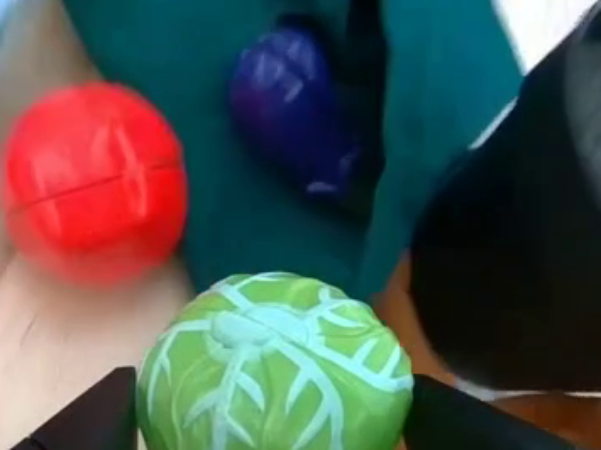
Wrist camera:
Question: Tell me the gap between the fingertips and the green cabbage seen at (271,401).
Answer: 1.9 centimeters

